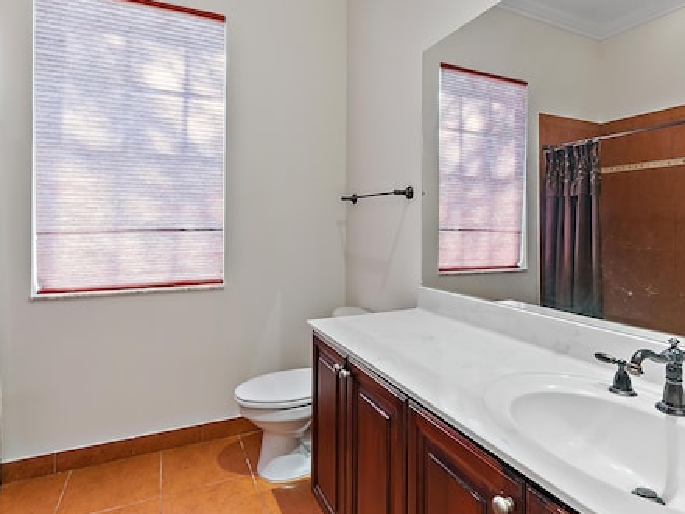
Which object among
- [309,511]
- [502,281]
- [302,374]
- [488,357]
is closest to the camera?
[488,357]

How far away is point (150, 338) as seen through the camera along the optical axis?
226 centimetres

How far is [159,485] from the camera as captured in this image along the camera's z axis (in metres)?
2.04

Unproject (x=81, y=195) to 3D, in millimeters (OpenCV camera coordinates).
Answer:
(-1250, -301, 2052)

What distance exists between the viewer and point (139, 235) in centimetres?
218

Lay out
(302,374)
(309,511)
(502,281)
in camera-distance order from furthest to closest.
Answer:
(302,374), (309,511), (502,281)

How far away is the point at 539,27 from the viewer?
4.43 ft

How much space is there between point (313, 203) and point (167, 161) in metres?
0.84

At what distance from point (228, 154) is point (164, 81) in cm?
48

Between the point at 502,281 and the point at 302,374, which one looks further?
the point at 302,374

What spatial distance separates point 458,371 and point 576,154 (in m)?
0.74

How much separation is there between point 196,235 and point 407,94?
1.31 meters

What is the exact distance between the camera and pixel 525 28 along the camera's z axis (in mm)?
1392

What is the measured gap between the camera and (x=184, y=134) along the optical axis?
2231mm

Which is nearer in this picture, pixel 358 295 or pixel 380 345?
pixel 380 345

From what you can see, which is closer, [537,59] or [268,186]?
[537,59]

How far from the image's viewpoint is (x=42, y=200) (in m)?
1.99

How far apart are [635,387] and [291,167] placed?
6.43 feet

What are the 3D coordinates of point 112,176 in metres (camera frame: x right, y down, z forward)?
(-1.13, -0.40, 2.10)

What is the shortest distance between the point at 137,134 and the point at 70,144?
29 centimetres

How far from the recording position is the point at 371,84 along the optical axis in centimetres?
231

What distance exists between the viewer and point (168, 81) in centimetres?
218

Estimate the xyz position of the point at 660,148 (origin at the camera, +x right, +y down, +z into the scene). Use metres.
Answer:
(0.80, -0.27, 1.04)
